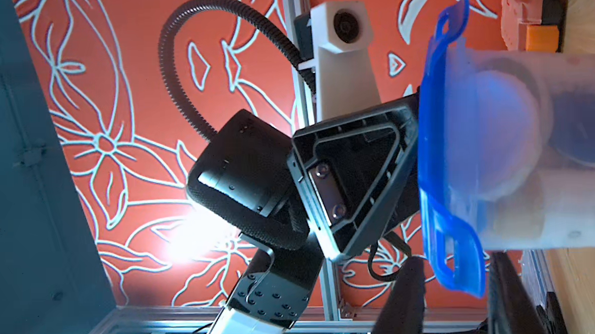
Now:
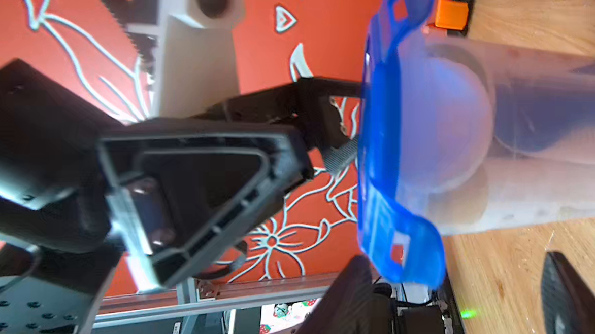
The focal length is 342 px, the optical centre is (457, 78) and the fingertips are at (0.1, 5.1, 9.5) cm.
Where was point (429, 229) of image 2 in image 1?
[473, 236]
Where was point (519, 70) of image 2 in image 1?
[577, 77]
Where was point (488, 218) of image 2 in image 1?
[550, 233]
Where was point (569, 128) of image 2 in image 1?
out of view
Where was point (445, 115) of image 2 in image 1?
[494, 125]
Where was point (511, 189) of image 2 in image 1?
[571, 202]
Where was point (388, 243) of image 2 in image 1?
[442, 248]
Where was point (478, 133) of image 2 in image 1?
[525, 141]
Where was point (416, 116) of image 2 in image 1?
[457, 125]
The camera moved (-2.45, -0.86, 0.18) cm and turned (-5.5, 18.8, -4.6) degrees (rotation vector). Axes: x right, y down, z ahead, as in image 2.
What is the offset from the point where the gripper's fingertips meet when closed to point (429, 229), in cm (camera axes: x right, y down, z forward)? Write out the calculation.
In image 1: (473, 236)
Lens distortion: small
Without the rotation = (473, 236) rotated by (5.5, -18.8, 4.6) degrees = (348, 200)
Shift in x = 348 - 429 = -81 px
Pixels from centre = 348 - 457 = -109 px
Depth = (focal length * move right - pixels from centre * move ahead) / shift = (342 * (-2.45) - (-109) * 0.18) / (-81) = (-837.9 - (-19.62)) / (-81) = -818.28 / (-81) = 10.1 cm
Right of the camera: about -0.8 cm
Down from the camera: about 4.2 cm
Offset = (right, down, depth) - fingertips = (-0.8, 4.2, 10.1) - (0.1, 5.1, 9.5) = (-0.9, -0.9, 0.6) cm
If I closed now, would that point be between the fingertips? maybe
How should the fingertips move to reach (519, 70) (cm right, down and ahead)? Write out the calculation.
In image 1: (577, 77)
Lens distortion: small
Without the rotation = (577, 77) rotated by (5.5, -18.8, 4.6) degrees = (461, 50)
Shift in x = 461 - 519 = -58 px
Pixels from centre = 461 - 457 = 4 px
Depth = (focal length * move right - pixels from centre * move ahead) / shift = (342 * (-2.45) - 4 * 0.18) / (-58) = (-837.9 - 0.72) / (-58) = -838.62 / (-58) = 14.5 cm
Right of the camera = (x - centre x) * depth / focal length = (519 - 457) * 14.5 / 342 = 2.6 cm
Down from the camera = (y - centre y) * depth / focal length = (70 - 78) * 14.5 / 342 = -0.3 cm
Offset = (right, down, depth) - fingertips = (2.6, -0.3, 14.5) - (0.1, 5.1, 9.5) = (2.5, -5.4, 5.0) cm
If I closed now, would that point be between the fingertips? no
